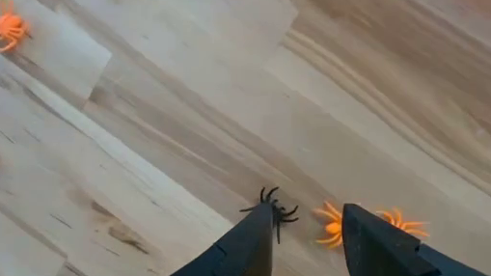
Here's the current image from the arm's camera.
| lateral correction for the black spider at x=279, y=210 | Left |
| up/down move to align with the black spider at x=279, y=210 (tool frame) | 3.7 cm down |
